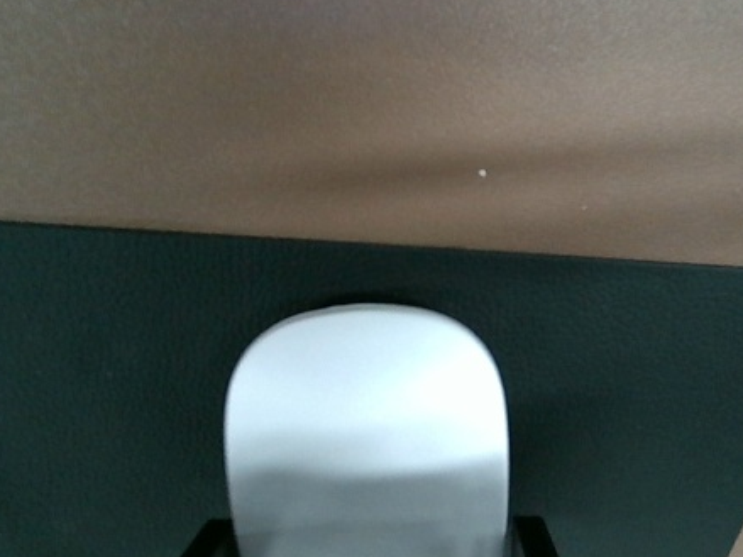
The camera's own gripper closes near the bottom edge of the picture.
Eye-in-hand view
**How long is a straight line from the fingertips to the mouse at pixel (369,446) (centimeters)?**
4.5cm

